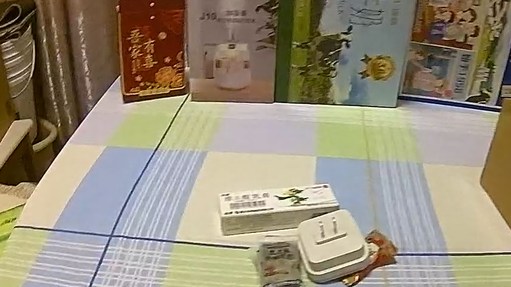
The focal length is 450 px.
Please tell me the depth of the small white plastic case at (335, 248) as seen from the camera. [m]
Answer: 0.420 m
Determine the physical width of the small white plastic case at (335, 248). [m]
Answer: 0.061 m
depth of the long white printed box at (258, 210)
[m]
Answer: 0.463 m
